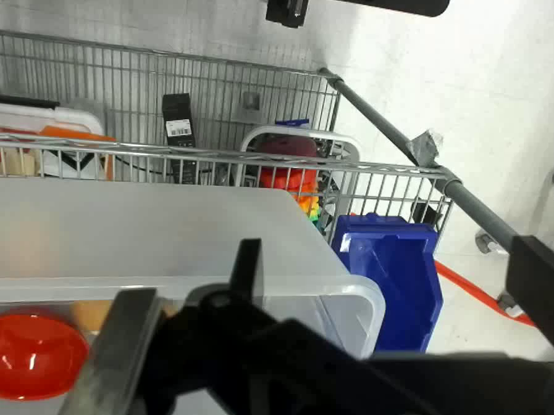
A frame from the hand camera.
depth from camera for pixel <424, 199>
Pixel <424, 199> sits about 67.3 cm away.
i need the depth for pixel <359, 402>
Depth: 7.4 cm.
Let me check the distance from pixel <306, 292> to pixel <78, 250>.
Looks like 19.9 cm.
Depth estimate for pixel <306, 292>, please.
About 37.9 cm from the camera.
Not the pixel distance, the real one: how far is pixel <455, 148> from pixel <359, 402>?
The distance is about 141.1 cm.
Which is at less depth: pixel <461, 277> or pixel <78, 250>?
Pixel <78, 250> is closer to the camera.
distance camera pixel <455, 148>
About 136.2 cm from the camera.
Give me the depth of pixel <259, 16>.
107.9 cm, roughly.
